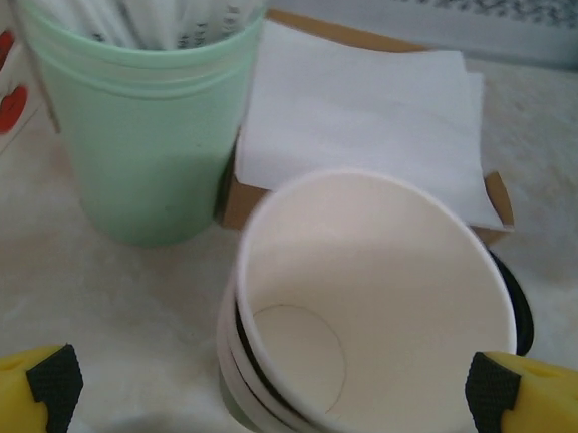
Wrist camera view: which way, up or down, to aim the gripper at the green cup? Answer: Up from the camera's view.
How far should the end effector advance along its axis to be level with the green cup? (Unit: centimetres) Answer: 10.9 cm forward.
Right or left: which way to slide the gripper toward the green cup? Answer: Easy: left.
